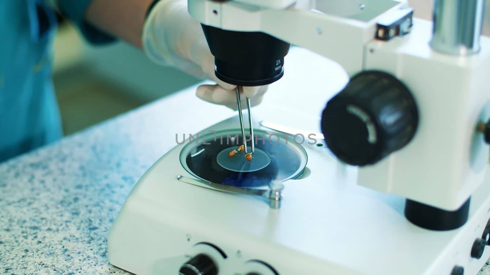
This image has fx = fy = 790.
**Say how far the black coarse adjustment knob at pixel (369, 119) is from the metal tweezers at pixel (242, 121). No need to be exact.**
158 mm

**Say how far the round petri dish at pixel (232, 138) is from the metal slide holder at pixel (262, 193). No need to be exact.**
82 mm

**Say how far the spot at pixel (246, 194) is from the spot at pixel (283, 16). No need to be exact.**
128 mm

**Say how far the spot at pixel (249, 186) is from the spot at pixel (228, 128). No need to be exact.**
92 mm

